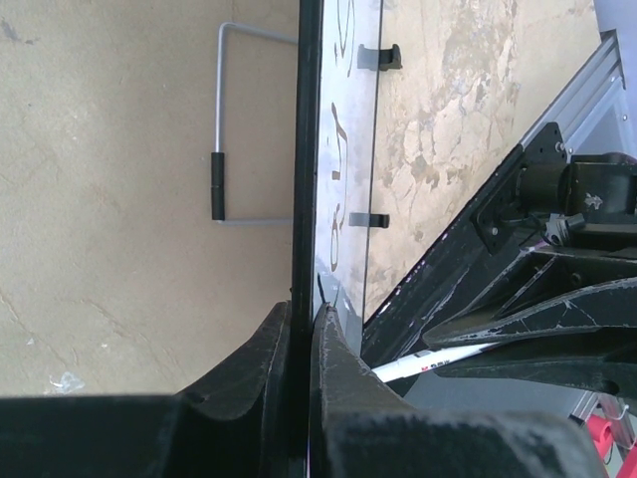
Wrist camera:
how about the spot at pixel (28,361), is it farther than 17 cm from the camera Yes
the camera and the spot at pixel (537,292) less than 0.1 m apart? No
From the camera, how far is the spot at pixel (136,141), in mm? Somewhere near 308 mm.
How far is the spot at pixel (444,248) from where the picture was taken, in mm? Maybe 502 mm.
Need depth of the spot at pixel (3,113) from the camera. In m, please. It's roughly 0.264 m from the lens.
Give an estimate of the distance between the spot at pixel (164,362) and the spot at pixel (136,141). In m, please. About 0.174 m apart.
